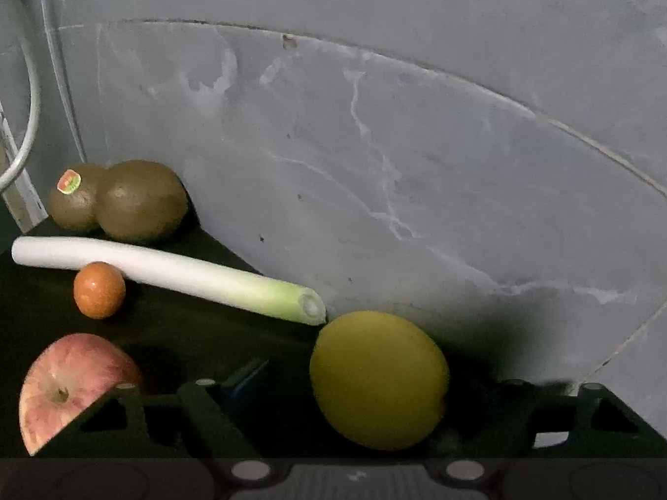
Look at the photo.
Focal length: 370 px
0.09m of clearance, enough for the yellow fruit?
Yes.
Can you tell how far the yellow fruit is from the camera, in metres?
0.129m.
